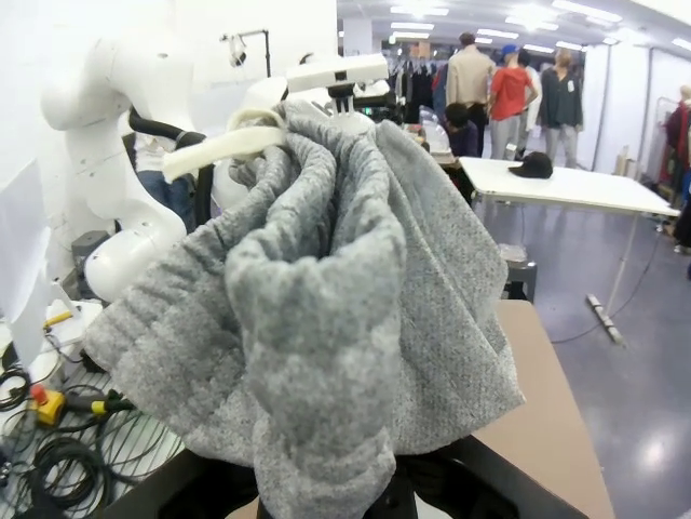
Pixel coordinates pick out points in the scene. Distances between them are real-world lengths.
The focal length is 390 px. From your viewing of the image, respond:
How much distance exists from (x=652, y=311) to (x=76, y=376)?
317.8 cm

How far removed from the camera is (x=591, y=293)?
7.998 ft

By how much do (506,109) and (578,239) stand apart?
144.0cm

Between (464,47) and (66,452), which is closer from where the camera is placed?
(66,452)

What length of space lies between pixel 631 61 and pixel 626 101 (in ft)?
2.134

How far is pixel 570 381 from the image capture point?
69.17 inches

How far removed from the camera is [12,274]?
63.2 centimetres

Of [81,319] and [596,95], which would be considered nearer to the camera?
[81,319]

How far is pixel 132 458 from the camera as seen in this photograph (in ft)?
2.159

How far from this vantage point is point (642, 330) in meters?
2.021

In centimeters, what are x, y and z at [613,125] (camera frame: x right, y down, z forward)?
(406.0, -218.9, 465.6)

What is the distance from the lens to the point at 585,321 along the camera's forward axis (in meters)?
2.173

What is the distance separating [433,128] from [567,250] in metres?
1.750

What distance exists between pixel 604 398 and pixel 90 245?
3.300 meters

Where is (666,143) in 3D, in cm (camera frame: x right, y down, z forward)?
(377.6, -149.8, 330.3)

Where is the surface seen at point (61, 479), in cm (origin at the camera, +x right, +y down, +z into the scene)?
(-58.6, 42.9, 57.1)

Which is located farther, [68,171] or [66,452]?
[68,171]

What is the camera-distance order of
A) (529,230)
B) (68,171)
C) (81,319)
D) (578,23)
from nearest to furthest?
1. (81,319)
2. (68,171)
3. (529,230)
4. (578,23)

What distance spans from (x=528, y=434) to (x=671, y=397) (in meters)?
1.803

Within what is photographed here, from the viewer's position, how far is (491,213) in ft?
12.385

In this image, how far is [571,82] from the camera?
3485mm

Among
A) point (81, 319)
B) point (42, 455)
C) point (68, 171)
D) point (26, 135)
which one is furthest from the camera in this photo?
point (68, 171)

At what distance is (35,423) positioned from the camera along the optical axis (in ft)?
2.199
